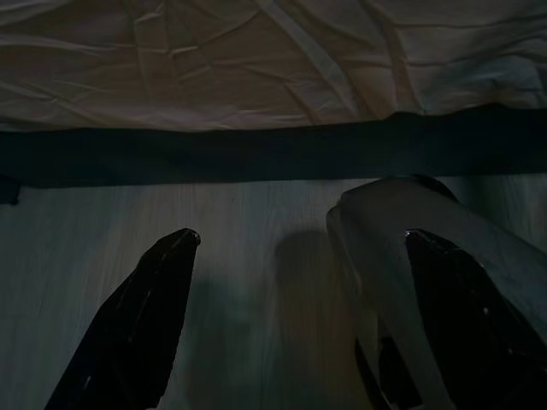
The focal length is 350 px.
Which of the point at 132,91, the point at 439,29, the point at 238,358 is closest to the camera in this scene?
the point at 439,29

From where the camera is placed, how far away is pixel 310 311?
46.4cm

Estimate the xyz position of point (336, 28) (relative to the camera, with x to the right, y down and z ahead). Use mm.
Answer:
(40, -117, 231)

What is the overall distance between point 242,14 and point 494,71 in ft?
0.630

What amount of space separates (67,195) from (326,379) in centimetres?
50.4

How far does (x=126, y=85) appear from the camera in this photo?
28.8 cm

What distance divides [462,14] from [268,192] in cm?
35.5

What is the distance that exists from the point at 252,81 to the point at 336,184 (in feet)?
0.887

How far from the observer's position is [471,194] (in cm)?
49.6

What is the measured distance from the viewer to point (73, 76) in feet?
0.921

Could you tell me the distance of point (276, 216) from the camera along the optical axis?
0.518m

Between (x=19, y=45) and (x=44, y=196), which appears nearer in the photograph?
(x=19, y=45)

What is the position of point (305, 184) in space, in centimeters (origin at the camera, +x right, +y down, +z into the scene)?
(4.5, -3.0, 52.2)

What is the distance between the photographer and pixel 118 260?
534mm

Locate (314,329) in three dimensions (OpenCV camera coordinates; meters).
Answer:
(0.051, 0.164, 0.456)

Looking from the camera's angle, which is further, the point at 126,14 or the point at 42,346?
the point at 42,346

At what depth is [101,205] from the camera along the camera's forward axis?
573 mm

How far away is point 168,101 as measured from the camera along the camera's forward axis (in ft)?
1.003

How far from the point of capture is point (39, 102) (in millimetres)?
313

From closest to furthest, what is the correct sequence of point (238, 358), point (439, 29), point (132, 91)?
point (439, 29) < point (132, 91) < point (238, 358)

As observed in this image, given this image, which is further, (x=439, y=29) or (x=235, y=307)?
(x=235, y=307)

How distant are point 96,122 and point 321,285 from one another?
1.092ft

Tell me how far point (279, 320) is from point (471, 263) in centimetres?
40.9
